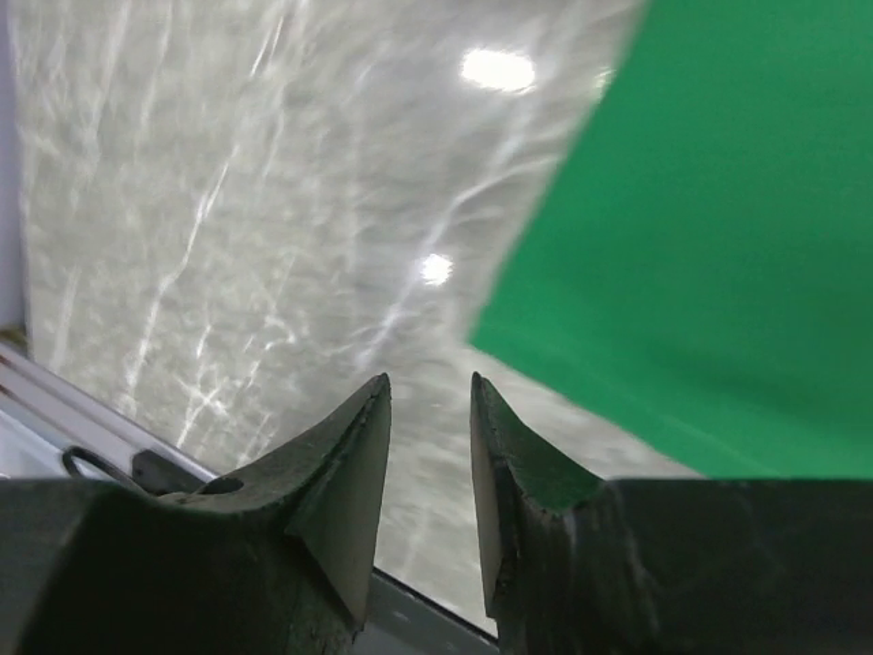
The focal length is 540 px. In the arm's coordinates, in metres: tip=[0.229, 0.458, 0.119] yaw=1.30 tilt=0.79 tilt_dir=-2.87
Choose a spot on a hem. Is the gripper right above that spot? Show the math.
Hem: pixel (589, 405)
Going straight down, the gripper lands at: (542, 321)
Offset right in the image ≈ 0.022 m
Offset up in the image ≈ -0.035 m
Image right, in the arm's axes = (cos(yaw), sin(yaw)) = (cos(1.30), sin(1.30)) = (0.267, 0.964)
Image up, in the arm's axes = (-sin(yaw), cos(yaw)) = (-0.964, 0.267)
Move = offset right × image right + offset up × image up = 0.022 × (0.267, 0.964) + (-0.035) × (-0.964, 0.267) = (0.040, 0.012) m
Goal = tip + move = (0.229, 0.458) + (0.040, 0.012) = (0.269, 0.470) m
Length of the move = √(0.040² + 0.012²) = 0.042 m
Lined up (within 0.02 m)? 0.042 ≥ 0.02, so no
